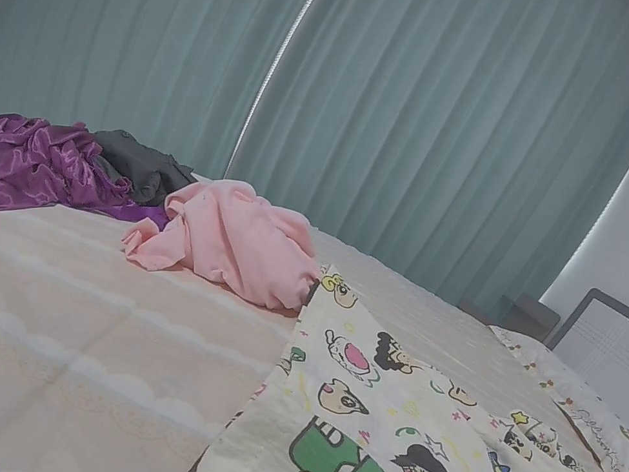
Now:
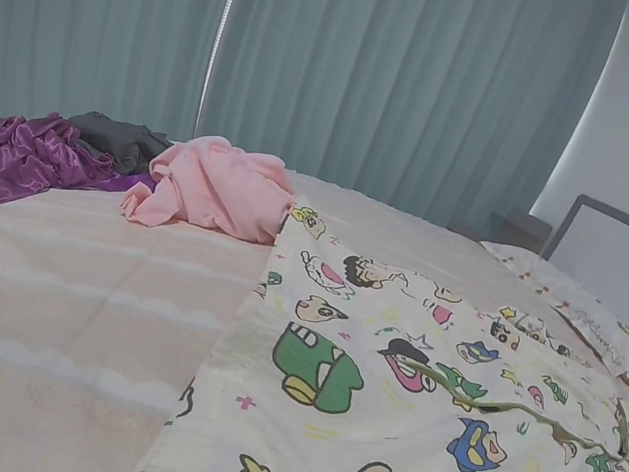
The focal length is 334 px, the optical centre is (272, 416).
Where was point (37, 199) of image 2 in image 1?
[38, 213]
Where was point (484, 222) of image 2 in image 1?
[493, 304]
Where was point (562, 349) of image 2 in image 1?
[568, 460]
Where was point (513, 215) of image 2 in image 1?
[523, 301]
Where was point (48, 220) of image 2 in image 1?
[39, 242]
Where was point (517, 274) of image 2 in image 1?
[523, 364]
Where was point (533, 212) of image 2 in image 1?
[543, 300]
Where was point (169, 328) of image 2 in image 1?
[134, 423]
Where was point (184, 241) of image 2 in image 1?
[182, 295]
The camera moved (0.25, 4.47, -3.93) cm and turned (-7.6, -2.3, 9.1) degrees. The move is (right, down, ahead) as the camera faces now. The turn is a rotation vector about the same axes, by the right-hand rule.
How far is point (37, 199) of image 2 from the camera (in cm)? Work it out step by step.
Same point in image 1: (38, 213)
Lens distortion: too large to triangulate
Depth ≈ 30.3 cm
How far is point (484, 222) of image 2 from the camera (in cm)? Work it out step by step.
Same point in image 1: (493, 304)
Lens distortion: too large to triangulate
Depth ≈ 140.6 cm
